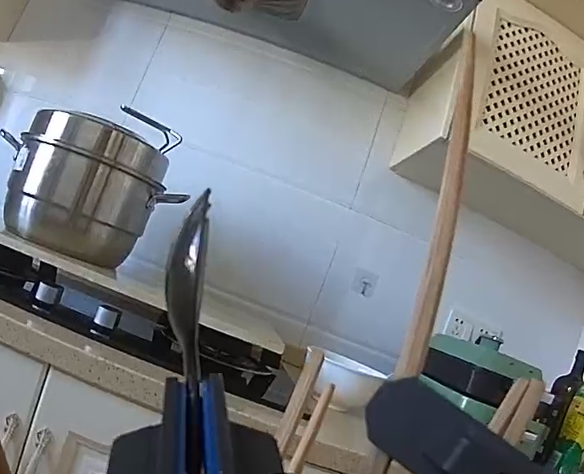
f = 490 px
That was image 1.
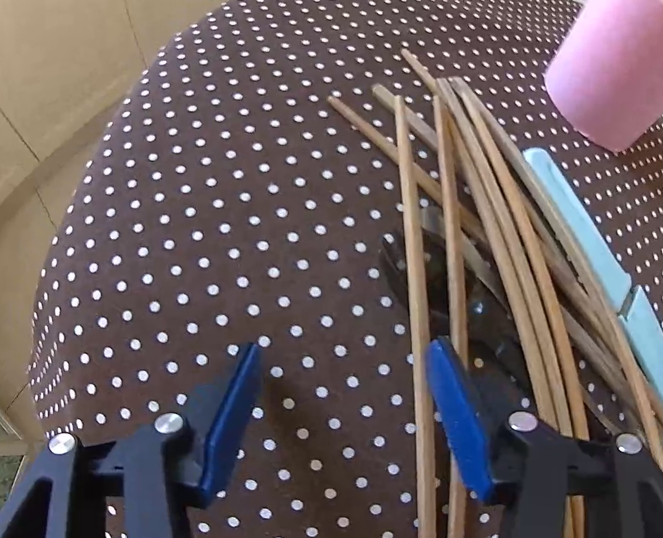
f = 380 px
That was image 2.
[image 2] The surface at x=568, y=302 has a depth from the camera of 0.142 m.
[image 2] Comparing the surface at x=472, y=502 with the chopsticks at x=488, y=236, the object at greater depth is the chopsticks at x=488, y=236.
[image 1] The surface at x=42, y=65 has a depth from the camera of 1.117 m.
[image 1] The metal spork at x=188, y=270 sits 0.138 m from the camera.
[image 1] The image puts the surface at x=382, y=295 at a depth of 1.185 m.
